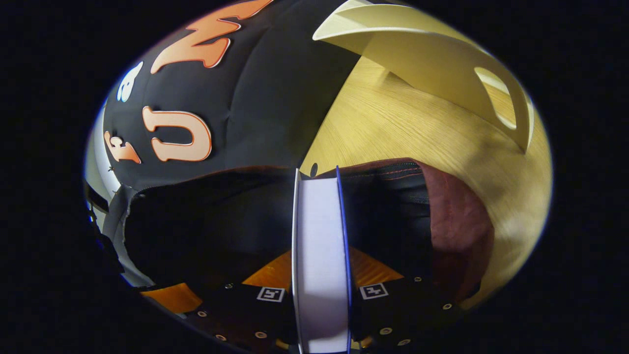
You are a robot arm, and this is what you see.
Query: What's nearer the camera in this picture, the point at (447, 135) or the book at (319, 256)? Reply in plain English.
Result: The nearer to the camera, of the point at (447, 135) and the book at (319, 256), is the book at (319, 256).
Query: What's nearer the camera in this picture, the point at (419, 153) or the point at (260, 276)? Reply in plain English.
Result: The nearer to the camera, of the point at (419, 153) and the point at (260, 276), is the point at (260, 276).
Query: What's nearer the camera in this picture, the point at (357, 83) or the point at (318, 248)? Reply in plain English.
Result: The nearer to the camera, of the point at (357, 83) and the point at (318, 248), is the point at (318, 248).
